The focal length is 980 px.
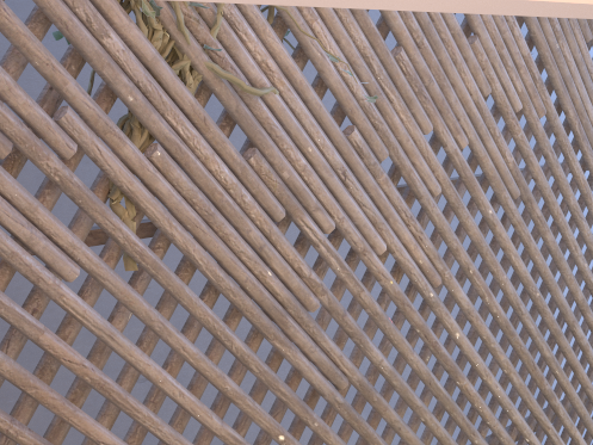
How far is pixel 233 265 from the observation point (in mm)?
2000

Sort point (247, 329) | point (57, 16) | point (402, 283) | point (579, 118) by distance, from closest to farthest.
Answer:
point (57, 16), point (579, 118), point (247, 329), point (402, 283)

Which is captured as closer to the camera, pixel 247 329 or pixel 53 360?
pixel 53 360

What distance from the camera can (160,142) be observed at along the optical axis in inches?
74.7

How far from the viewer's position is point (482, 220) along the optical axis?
2792 millimetres

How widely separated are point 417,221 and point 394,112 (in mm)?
253

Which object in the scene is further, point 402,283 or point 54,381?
point 402,283

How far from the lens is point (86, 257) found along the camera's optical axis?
1.75 metres

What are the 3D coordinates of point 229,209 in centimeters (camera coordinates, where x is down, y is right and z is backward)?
(-2, -13, -200)

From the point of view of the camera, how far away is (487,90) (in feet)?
8.68

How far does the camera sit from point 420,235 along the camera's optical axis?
245cm

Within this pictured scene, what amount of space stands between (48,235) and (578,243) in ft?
6.05

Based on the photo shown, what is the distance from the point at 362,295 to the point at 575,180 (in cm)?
106

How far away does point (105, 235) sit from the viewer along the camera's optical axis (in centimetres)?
191

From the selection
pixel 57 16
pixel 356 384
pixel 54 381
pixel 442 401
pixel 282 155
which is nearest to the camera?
pixel 57 16

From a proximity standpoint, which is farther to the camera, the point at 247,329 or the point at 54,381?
the point at 247,329

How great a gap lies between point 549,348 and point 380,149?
3.24ft

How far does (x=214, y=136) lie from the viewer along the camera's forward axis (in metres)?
1.97

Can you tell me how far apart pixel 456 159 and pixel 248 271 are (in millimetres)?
761

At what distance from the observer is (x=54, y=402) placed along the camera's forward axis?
5.54 feet

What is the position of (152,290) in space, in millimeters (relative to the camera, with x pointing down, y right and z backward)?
(240, -503, -3545)

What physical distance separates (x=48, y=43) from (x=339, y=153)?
1.40m

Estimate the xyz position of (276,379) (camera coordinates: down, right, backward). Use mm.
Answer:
(323, -46, -2082)
